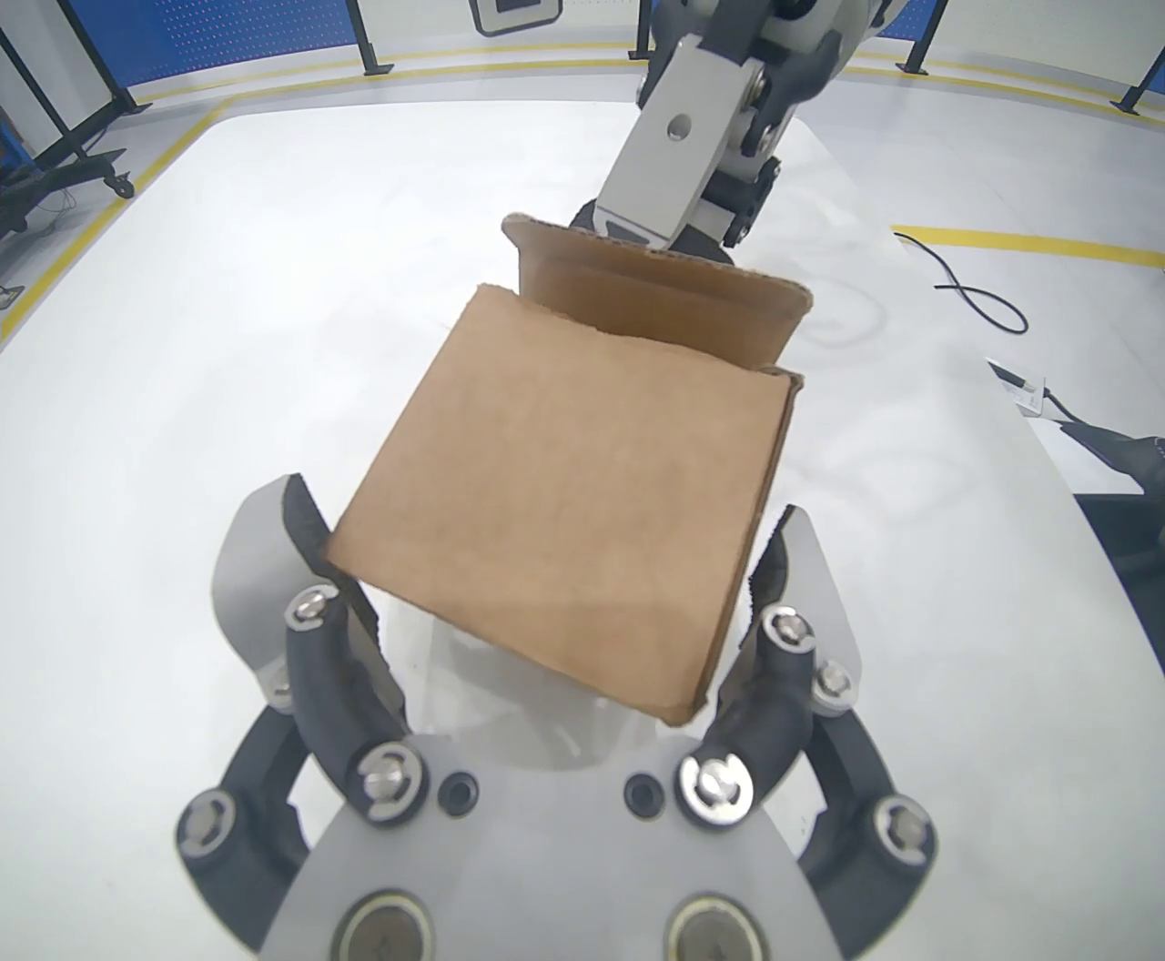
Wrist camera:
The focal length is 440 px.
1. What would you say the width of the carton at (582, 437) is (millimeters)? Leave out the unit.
89
